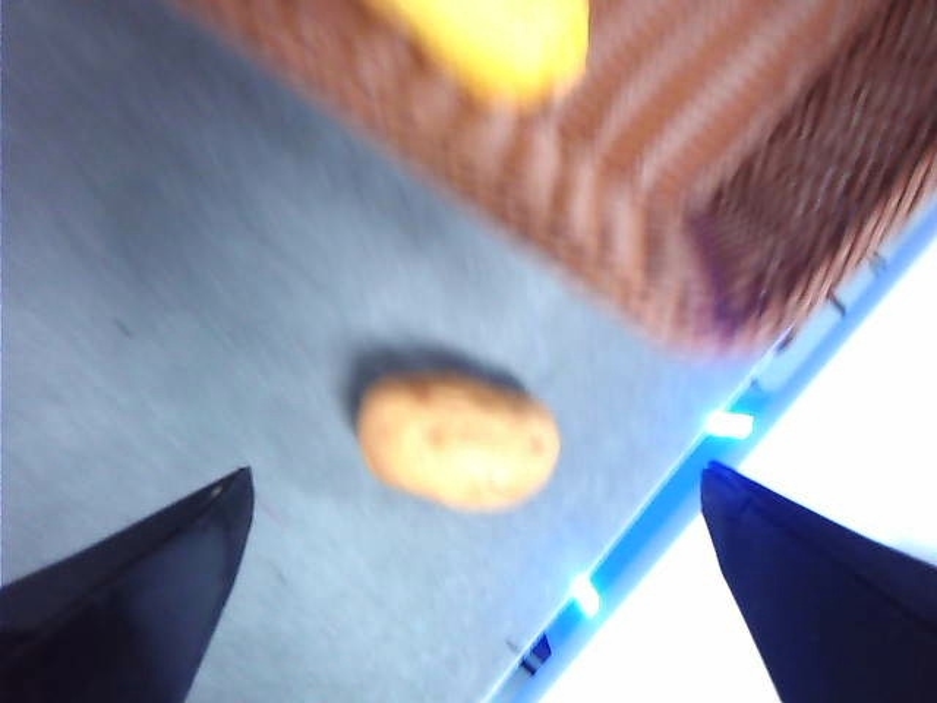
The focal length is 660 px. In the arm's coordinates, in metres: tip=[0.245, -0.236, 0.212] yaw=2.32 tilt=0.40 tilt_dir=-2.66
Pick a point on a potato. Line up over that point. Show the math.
Potato: at (457, 441)
Spot straight below the gripper: (439, 424)
Offset right in the picture ~ 0.007 m
Offset up in the picture ~ -0.008 m
Picture right, in the arm's axes = (cos(yaw), sin(yaw)) = (cos(2.32), sin(2.32)) = (-0.681, 0.732)
Picture up, in the arm's axes = (-sin(yaw), cos(yaw)) = (-0.732, -0.681)
Move = offset right * picture right + offset up * picture up = 0.007 * (-0.681, 0.732) + (-0.008) * (-0.732, -0.681) = (0.001, 0.011) m
Goal = tip + move = (0.245, -0.236) + (0.001, 0.011) = (0.246, -0.225) m
Length of the move = sqrt(0.001**2 + 0.011**2) = 0.011 m
Lined up before the move (within 0.02 m)? 0.011 < 0.02, so yes
